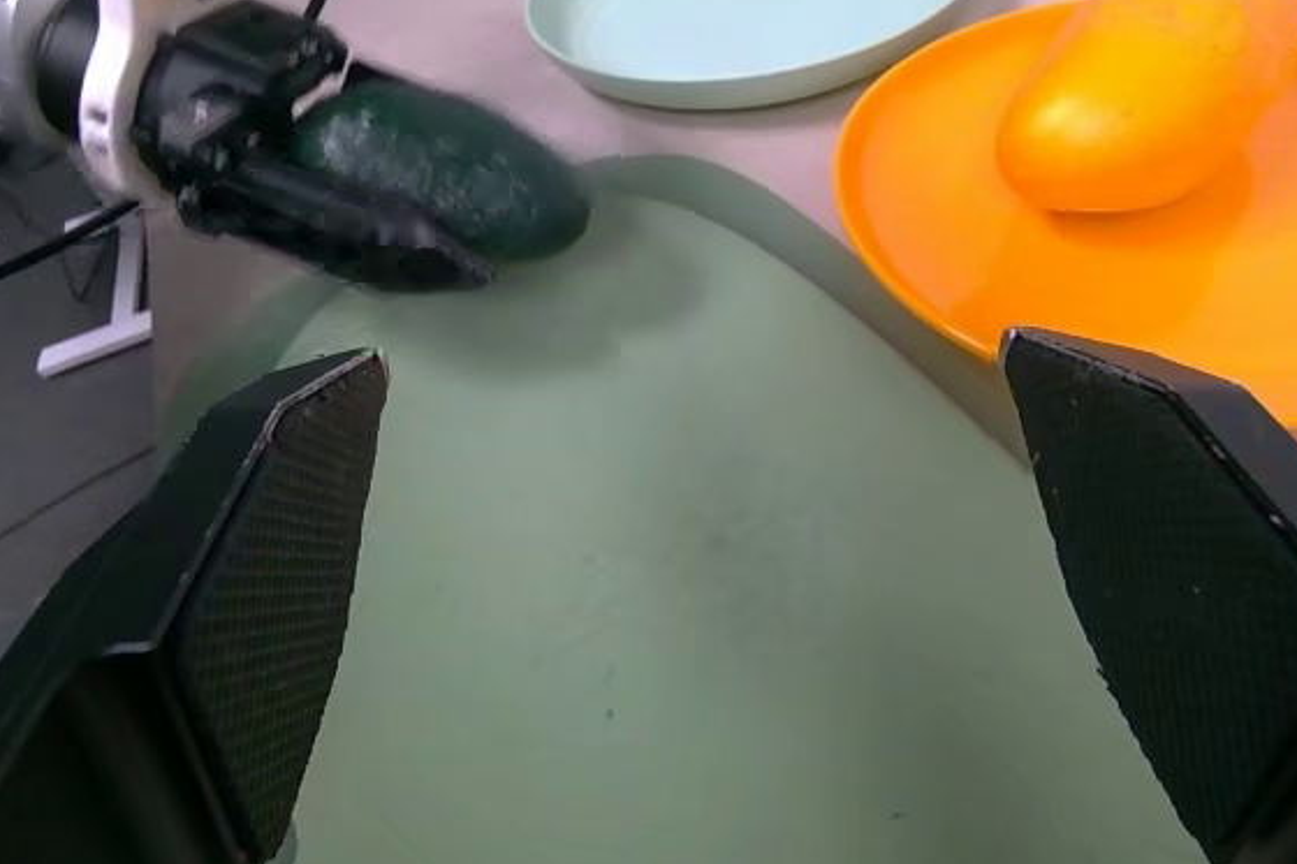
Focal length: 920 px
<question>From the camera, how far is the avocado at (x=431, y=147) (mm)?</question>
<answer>248</answer>
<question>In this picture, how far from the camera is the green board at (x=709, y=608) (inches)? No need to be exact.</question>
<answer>8</answer>
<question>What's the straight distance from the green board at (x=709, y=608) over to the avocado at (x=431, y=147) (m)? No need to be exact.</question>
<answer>0.14</answer>
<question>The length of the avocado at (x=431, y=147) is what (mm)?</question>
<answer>80</answer>
